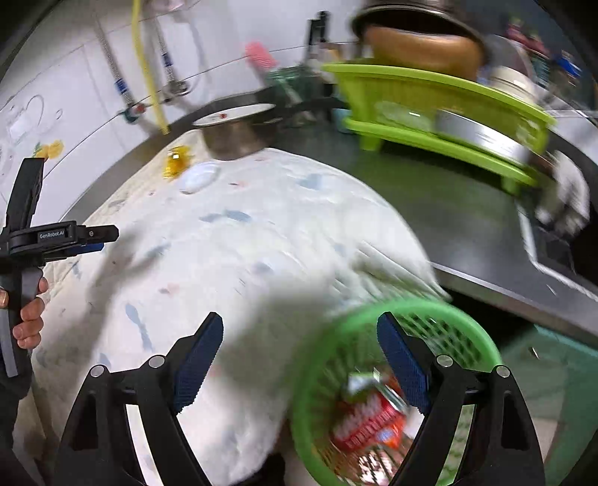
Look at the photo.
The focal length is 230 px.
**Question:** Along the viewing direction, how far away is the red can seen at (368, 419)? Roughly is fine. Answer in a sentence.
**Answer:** It's about 24 cm away.

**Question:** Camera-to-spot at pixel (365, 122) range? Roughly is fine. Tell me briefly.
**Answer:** Close to 36 cm.

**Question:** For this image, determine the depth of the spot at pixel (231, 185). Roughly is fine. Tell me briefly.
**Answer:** Looks like 39 cm.

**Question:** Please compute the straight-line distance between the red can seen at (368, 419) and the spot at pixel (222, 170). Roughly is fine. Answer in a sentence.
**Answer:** It's about 51 cm.

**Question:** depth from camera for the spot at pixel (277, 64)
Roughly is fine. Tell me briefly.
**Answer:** About 44 cm.

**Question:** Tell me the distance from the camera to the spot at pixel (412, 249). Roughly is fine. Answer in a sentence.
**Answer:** It's about 24 cm away.

